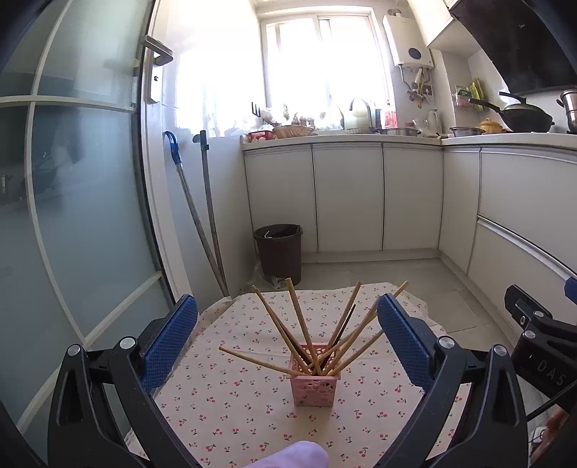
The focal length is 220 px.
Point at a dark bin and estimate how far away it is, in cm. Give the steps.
Pixel: (277, 241)
Edge pixels: (259, 253), (300, 254)
Apparent size = sqrt((300 - 259)**2 + (254 - 253)**2) = 41 px
Physical size ~ 21.5 cm
Depth = focal length * physical size / apparent size = 220 * 21.5 / 41 = 115.4 cm
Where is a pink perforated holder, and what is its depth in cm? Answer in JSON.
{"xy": [311, 390], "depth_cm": 27.6}
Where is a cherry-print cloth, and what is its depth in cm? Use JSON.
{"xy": [229, 408], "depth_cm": 29.5}
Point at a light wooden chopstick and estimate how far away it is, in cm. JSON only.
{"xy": [293, 372], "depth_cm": 27.1}
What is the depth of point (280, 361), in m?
0.410
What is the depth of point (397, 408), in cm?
25.6
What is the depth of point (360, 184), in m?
1.184
